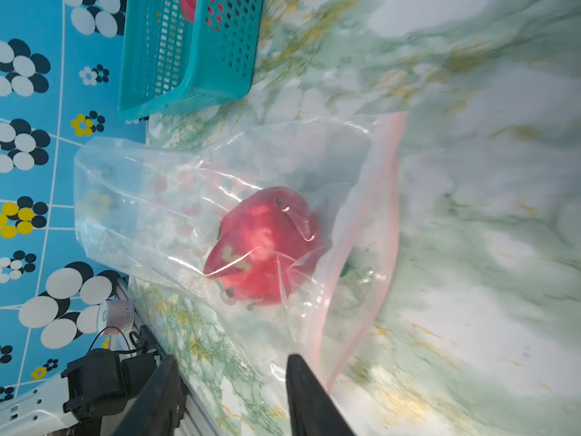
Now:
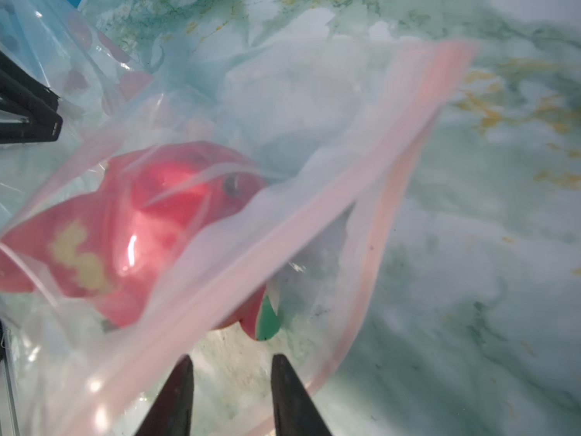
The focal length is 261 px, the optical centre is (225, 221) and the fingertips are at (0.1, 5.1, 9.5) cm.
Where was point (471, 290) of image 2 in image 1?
[439, 188]
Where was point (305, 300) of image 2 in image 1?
[359, 246]
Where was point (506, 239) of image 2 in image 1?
[443, 152]
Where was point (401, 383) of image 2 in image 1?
[428, 262]
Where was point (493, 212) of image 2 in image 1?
[430, 142]
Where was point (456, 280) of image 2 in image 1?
[429, 187]
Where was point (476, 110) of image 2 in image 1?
[398, 93]
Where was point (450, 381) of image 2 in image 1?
[452, 244]
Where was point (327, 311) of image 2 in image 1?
[372, 244]
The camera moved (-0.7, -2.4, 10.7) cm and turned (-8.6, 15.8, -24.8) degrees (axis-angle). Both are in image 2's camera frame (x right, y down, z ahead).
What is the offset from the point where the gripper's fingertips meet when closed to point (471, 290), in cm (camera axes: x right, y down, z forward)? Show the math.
In image 1: (439, 188)
Lens distortion: small
Corrected for the turn = (439, 188) rotated by (8.6, -15.8, 24.8) degrees = (344, 223)
Parallax in x = 344 - 471 = -127 px
Pixels from centre = 344 - 225 = 119 px
Depth = (focal length * move right - pixels from centre * move ahead) / parallax = (261 * (-0.7) - 119 * 10.7) / (-127) = (-182.7 - 1273.3) / (-127) = -1456 / (-127) = 11.5 cm
Right of the camera = (x - centre x) * depth / focal length = (471 - 225) * 11.5 / 261 = 10.8 cm
Down from the camera = (y - centre y) * depth / focal length = (290 - 221) * 11.5 / 261 = 3.0 cm
Offset = (right, down, depth) - fingertips = (10.8, 3.0, 11.5) - (0.1, 5.1, 9.5) = (10.7, -2.1, 2.0) cm
If I closed now, would that point be between the fingertips? no
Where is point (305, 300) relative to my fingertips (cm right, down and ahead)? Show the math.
In image 1: (359, 246)
Lens distortion: small
Corrected for the turn = (359, 246) rotated by (8.6, -15.8, 24.8) degrees = (266, 241)
Parallax in y = 241 - 300 = -59 px
Pixels from centre = 241 - 221 = 20 px
Depth = (focal length * move down - pixels from centre * move ahead) / parallax = (261 * (-2.4) - 20 * 10.7) / (-59) = (-626.4 - 214) / (-59) = -840.4 / (-59) = 14.2 cm
Right of the camera ≈ 4.3 cm
Down from the camera ≈ 4.0 cm
Offset = (right, down, depth) - fingertips = (4.3, 4.0, 14.2) - (0.1, 5.1, 9.5) = (4.2, -1.1, 4.7) cm
If I closed now, would that point be between the fingertips? no
